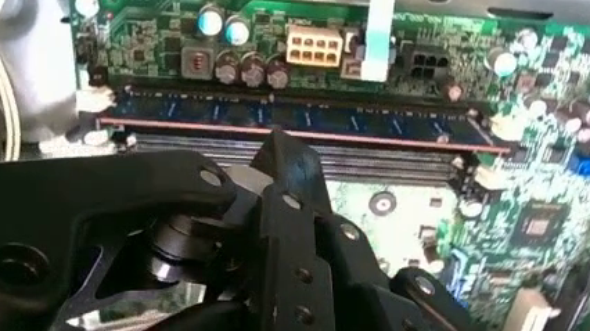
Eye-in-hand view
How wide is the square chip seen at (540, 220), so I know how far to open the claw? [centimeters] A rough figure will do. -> approx. 2cm
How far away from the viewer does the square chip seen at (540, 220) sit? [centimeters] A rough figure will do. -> approx. 24cm
